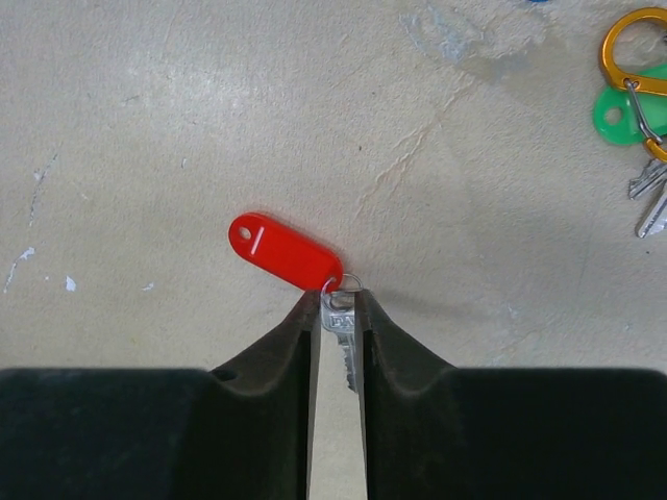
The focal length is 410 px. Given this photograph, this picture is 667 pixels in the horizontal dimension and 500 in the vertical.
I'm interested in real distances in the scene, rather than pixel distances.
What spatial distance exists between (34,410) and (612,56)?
0.166m

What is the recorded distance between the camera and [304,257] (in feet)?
0.525

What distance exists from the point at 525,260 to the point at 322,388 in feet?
0.341

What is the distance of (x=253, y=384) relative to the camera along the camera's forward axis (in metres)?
0.067

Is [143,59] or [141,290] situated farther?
[141,290]

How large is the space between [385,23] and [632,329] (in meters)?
0.152

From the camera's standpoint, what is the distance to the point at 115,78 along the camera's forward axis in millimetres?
149

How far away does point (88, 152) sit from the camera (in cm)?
16.0

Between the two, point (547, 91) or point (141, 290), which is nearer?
point (547, 91)

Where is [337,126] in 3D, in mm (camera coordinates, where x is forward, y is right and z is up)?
(148, -1, 47)

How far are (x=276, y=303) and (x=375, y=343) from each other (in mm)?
88

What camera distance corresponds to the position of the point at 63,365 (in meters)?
0.198

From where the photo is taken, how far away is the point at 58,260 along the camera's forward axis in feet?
0.584

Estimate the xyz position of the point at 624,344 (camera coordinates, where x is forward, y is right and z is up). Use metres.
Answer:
(0.167, 0.117, -0.037)

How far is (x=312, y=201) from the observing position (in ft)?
0.520

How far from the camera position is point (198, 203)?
0.163 metres

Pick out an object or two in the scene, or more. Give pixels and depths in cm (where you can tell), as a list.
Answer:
- green tag (621, 110): 13.6 cm
- red plastic tag (283, 252): 16.1 cm
- red-tagged key (340, 325): 16.5 cm
- small ring (350, 280)
- orange clip (625, 47): 13.0 cm

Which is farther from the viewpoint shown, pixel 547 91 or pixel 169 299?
pixel 169 299
